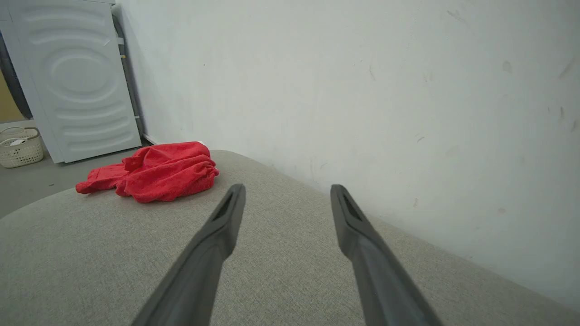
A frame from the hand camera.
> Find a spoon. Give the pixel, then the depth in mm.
No spoon in view
> Point to the white appliance, then give the depth in mm.
column 81, row 86, 1185 millimetres
